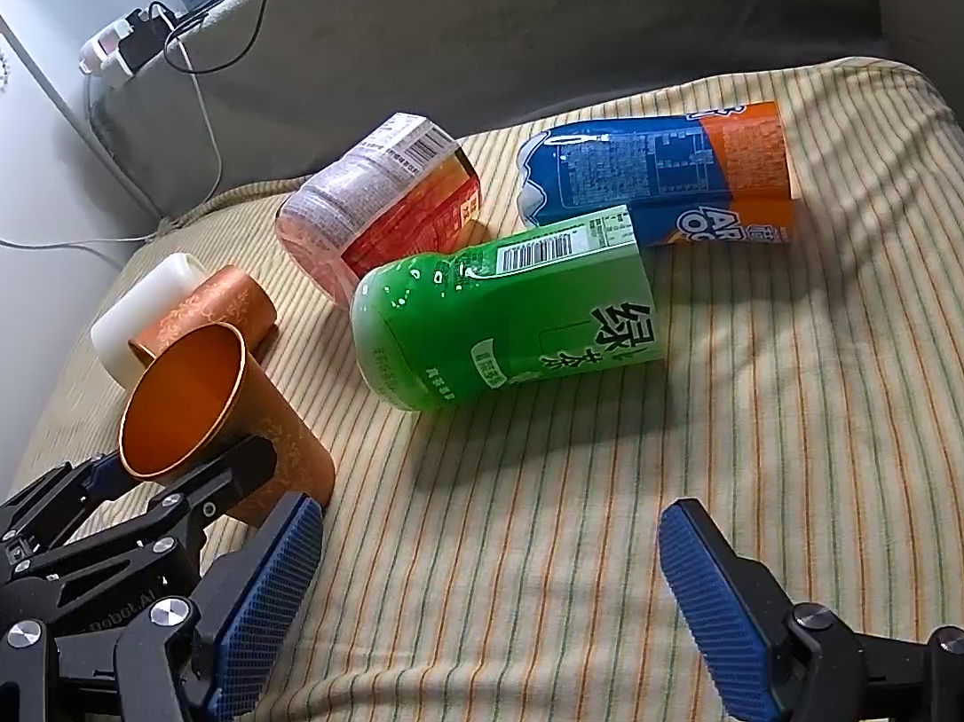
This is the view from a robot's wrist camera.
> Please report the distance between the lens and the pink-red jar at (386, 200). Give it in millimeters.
265 mm
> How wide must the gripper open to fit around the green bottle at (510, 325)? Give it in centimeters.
5.7 cm
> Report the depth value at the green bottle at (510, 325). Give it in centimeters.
20.0 cm
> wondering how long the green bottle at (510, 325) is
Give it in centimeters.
11.4 cm
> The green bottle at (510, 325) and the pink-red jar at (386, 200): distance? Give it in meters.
0.111 m
